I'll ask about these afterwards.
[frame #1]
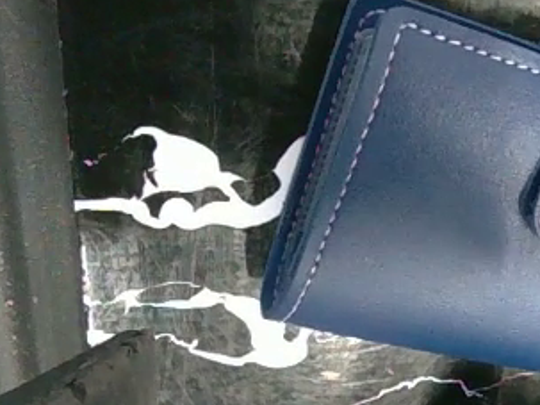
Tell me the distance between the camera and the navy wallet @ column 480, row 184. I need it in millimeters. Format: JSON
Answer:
{"estimate_mm": 153}
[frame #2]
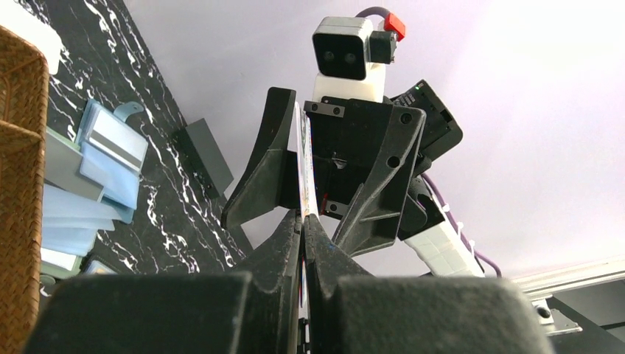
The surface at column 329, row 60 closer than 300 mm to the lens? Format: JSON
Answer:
{"estimate": true}
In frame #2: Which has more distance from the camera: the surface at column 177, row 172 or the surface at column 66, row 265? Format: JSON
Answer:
{"estimate": "surface at column 177, row 172"}
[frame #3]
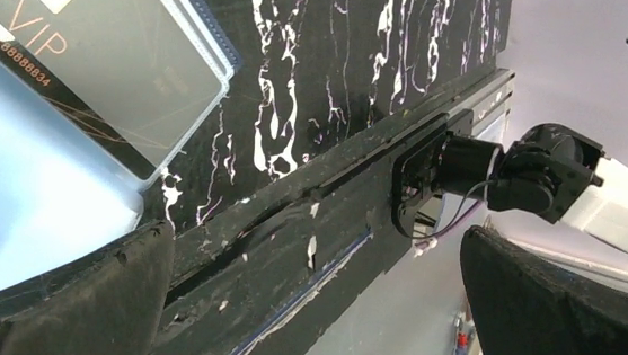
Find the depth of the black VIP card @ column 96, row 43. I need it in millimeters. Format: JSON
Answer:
{"estimate_mm": 166}
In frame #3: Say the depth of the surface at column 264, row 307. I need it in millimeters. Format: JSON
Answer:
{"estimate_mm": 321}
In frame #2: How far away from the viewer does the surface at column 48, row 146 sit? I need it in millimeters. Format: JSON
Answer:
{"estimate_mm": 352}
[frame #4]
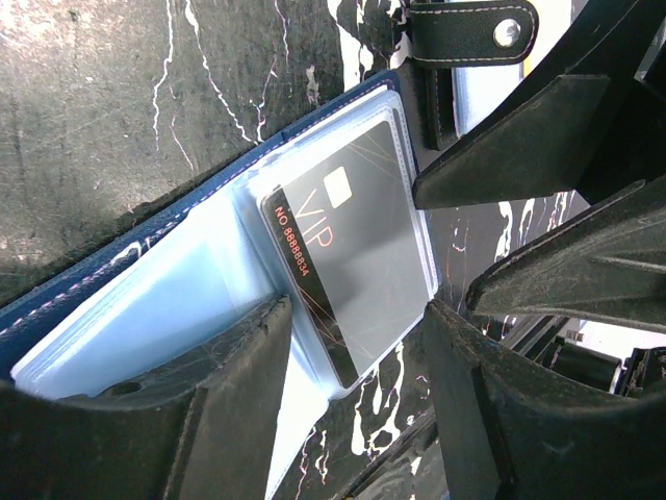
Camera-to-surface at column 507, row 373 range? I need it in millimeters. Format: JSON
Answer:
{"estimate_mm": 81}
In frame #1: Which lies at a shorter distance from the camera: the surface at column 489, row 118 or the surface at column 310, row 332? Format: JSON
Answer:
{"estimate": "surface at column 489, row 118"}
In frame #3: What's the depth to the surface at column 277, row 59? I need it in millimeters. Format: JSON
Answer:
{"estimate_mm": 273}
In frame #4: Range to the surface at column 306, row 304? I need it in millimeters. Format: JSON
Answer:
{"estimate_mm": 144}
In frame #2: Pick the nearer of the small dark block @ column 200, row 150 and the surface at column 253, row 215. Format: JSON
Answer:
{"estimate": "surface at column 253, row 215"}
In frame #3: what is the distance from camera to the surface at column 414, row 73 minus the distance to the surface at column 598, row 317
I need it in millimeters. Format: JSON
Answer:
{"estimate_mm": 359}
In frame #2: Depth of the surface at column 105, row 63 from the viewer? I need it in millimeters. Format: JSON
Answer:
{"estimate_mm": 506}
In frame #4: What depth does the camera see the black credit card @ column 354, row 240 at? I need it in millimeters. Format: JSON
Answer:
{"estimate_mm": 153}
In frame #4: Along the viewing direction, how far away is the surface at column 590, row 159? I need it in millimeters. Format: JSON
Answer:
{"estimate_mm": 173}
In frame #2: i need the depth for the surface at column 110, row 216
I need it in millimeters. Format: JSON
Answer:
{"estimate_mm": 363}
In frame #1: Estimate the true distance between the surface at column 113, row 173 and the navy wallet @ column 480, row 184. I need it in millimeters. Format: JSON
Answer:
{"estimate_mm": 77}
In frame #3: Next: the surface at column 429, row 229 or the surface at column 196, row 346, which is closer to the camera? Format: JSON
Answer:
{"estimate": "surface at column 196, row 346"}
